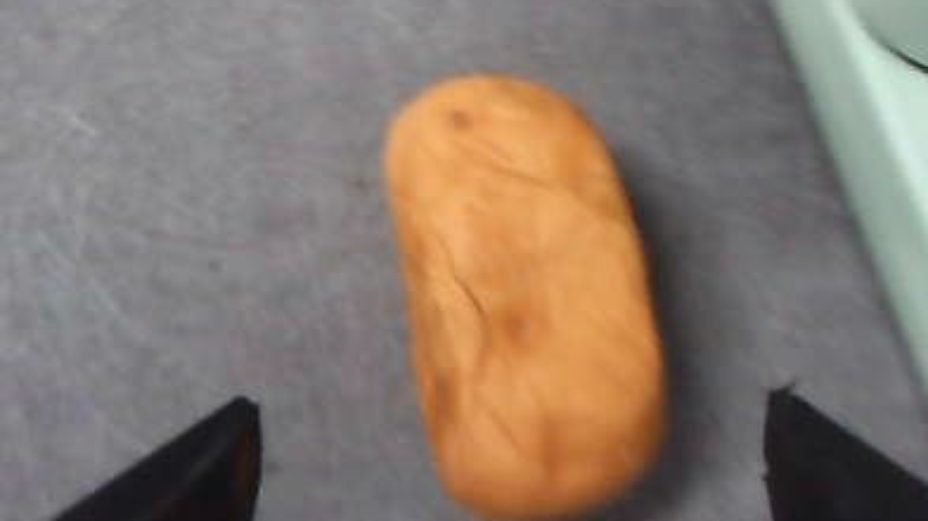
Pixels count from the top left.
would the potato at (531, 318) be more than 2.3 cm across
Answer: Yes
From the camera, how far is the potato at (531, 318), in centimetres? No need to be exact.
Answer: Somewhere near 20 cm.
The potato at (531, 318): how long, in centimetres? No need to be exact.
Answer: About 9 cm.
